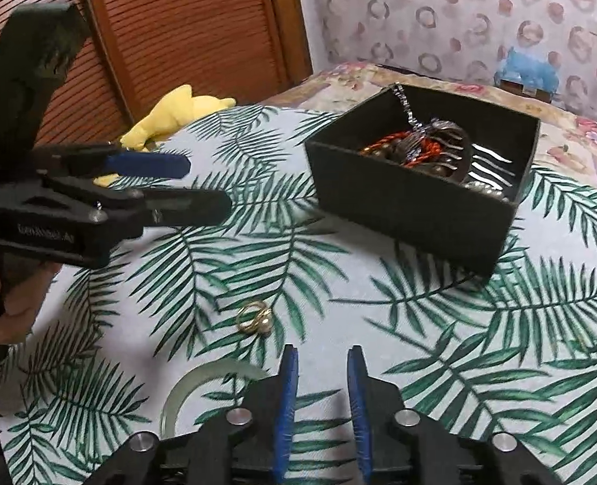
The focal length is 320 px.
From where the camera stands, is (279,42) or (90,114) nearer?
(90,114)

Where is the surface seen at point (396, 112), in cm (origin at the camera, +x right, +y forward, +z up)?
(8.0, 24.6, 11.2)

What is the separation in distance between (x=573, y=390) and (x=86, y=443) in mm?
282

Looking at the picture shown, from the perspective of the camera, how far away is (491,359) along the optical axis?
0.419 ft

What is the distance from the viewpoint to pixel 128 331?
7.58 inches

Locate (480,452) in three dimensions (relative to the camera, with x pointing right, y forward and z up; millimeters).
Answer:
(46, 59, -53)

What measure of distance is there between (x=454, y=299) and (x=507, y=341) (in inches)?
1.50

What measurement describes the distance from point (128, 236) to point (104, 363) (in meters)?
0.13

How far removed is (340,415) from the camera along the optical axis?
0.13 meters

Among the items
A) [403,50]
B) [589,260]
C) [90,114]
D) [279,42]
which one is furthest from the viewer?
[403,50]

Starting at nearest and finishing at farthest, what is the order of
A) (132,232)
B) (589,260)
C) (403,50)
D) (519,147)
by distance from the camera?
(132,232), (589,260), (519,147), (403,50)

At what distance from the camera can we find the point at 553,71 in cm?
115.9

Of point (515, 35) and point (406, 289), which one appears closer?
point (406, 289)

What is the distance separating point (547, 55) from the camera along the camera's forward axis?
114.8 centimetres

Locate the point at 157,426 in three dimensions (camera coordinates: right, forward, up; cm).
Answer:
(-8.0, 14.1, -9.7)

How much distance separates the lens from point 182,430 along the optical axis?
5.41 inches

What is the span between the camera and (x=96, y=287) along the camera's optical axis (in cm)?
23.4

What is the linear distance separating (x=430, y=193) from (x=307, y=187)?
0.12 metres

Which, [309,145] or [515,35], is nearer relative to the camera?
[309,145]

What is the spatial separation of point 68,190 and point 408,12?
6.927 feet

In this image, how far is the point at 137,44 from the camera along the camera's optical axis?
0.75m

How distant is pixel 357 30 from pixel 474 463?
2309 millimetres

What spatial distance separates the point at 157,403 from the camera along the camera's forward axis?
15.1 centimetres
